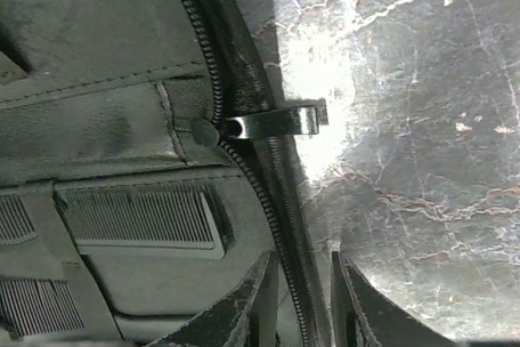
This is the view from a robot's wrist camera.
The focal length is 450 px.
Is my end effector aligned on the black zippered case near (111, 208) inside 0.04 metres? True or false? False
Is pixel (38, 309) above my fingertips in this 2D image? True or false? False
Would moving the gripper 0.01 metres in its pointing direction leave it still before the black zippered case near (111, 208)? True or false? True
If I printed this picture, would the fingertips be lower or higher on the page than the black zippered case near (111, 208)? Lower
